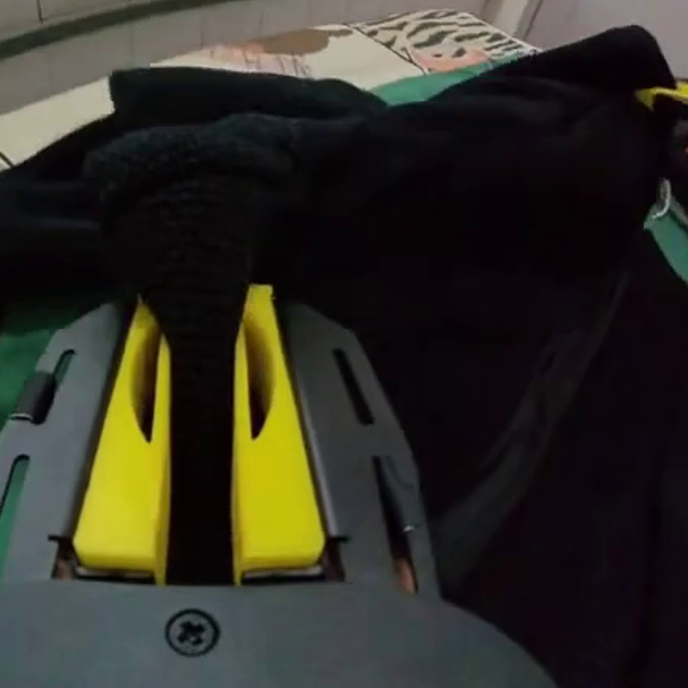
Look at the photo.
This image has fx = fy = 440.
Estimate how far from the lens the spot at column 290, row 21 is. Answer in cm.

Approximately 129.6 centimeters.

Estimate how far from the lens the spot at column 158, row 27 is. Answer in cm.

Approximately 94.3 centimeters.

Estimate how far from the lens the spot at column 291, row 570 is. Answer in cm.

Approximately 6.7 centimeters.

